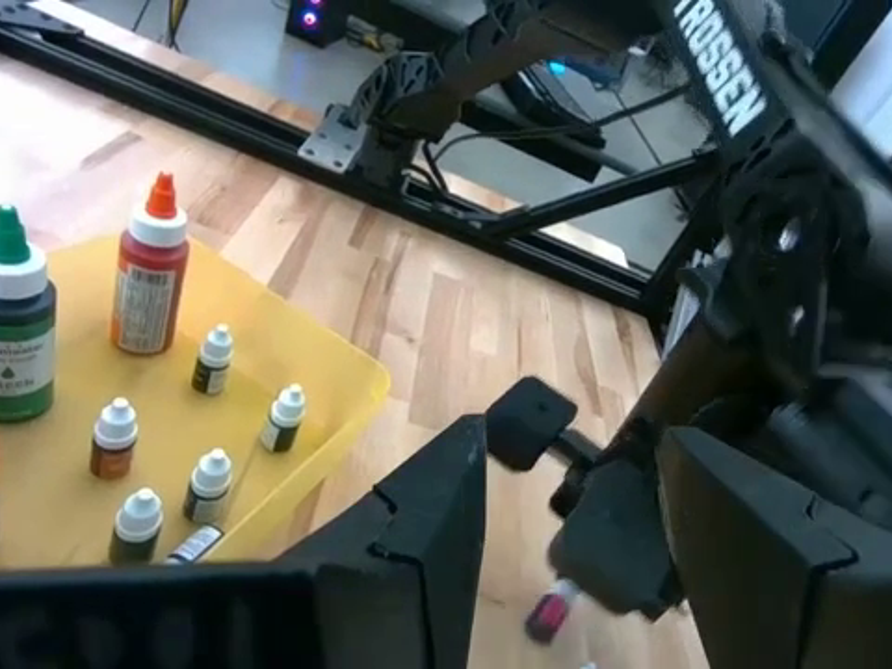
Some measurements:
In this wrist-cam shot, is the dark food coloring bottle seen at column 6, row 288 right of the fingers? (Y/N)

N

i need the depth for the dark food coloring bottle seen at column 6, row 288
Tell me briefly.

That's 10.3 inches.

